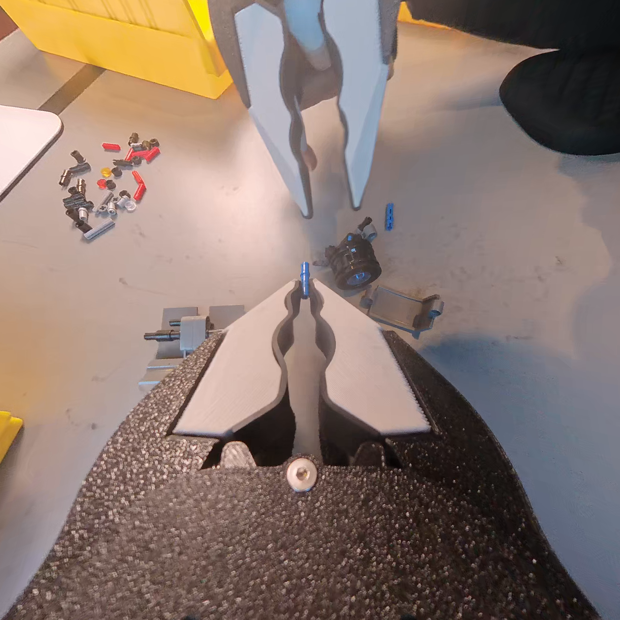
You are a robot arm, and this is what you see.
Along the viewing direction, how far away is the grey table located at column 201, row 255? Tell me briefly.
Roughly 7.8 in from the viewpoint.
Along the viewing direction, how far away is the yellow bin located at column 127, row 43? Tell me briefly.
Roughly 10.1 in from the viewpoint.
Along the viewing direction, how far away is the dark sleeve located at column 563, row 100? Tell me briefly.
Roughly 8.7 in from the viewpoint.
Along the viewing direction, how far away is the black wheel hub located at column 356, row 266? Tell me briefly.
Roughly 6.3 in from the viewpoint.
Along the viewing direction, how far away is the grey curved panel located at column 400, row 310? Tell me briefly.
Roughly 6.9 in from the viewpoint.
